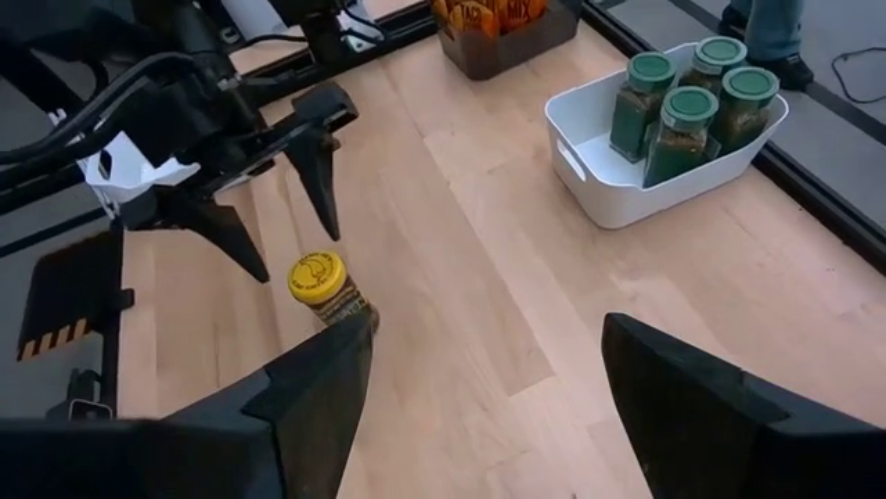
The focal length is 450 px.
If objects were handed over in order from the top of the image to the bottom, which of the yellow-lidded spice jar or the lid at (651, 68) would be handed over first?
the lid
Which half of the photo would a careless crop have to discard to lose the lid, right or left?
right
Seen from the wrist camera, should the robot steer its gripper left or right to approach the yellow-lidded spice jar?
left
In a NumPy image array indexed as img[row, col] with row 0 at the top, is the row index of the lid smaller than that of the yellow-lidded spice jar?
yes
